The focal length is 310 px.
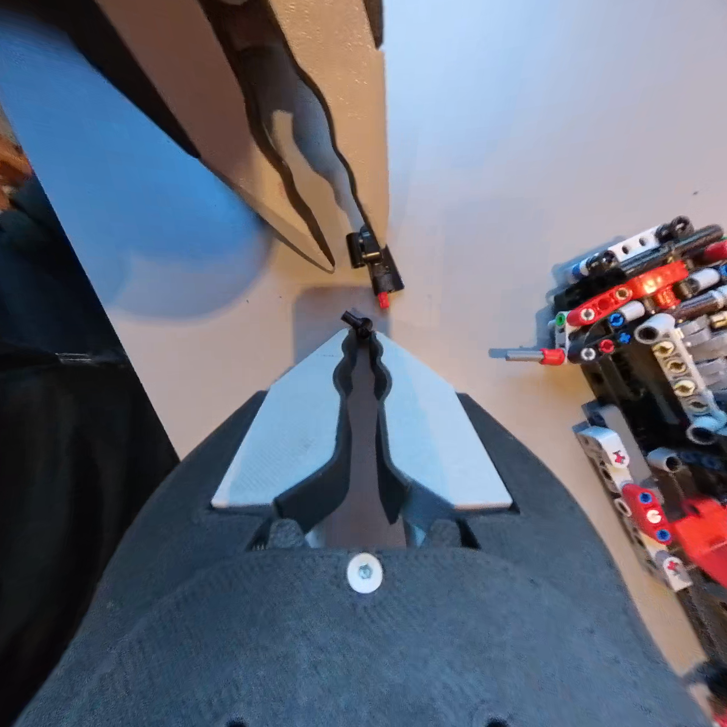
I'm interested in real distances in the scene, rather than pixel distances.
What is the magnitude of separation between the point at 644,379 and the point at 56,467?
0.938 feet

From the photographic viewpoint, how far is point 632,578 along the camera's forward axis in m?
0.14

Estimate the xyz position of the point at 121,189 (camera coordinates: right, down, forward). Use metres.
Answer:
(-0.131, -0.094, 0.165)

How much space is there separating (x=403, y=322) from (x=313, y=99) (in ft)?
0.42

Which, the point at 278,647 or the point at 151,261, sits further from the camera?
the point at 151,261

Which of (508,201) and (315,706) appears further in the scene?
(508,201)

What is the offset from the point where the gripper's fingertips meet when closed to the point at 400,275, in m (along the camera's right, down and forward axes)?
(0.019, -0.031, 0.002)

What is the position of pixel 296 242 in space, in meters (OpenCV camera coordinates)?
(-0.030, -0.053, 0.134)

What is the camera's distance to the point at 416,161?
159 mm

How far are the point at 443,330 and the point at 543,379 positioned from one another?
55 millimetres

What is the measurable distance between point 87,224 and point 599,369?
0.27m

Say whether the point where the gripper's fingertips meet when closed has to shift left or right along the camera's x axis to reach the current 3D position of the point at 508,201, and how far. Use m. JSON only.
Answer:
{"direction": "right", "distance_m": 0.074}

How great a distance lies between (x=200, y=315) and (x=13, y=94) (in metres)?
0.17

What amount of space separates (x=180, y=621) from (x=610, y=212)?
0.711ft

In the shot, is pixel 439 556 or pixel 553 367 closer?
pixel 439 556

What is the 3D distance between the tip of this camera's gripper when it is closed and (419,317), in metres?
0.03

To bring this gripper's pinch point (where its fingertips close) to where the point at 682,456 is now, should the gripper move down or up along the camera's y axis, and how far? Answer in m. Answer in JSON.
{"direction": "down", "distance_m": 0.049}

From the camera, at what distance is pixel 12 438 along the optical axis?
14.8cm

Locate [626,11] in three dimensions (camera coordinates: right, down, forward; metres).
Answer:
(0.134, -0.180, 0.156)

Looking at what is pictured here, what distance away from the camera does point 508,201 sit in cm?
15.5

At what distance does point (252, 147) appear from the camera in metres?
0.11

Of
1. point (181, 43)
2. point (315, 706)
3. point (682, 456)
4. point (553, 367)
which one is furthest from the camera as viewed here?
point (553, 367)

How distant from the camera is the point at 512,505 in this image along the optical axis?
64 mm

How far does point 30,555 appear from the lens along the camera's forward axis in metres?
0.15

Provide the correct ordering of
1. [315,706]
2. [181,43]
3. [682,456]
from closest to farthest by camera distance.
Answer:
[315,706] → [181,43] → [682,456]

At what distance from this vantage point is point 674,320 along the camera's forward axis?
11.7cm

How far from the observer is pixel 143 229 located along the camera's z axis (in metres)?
0.16
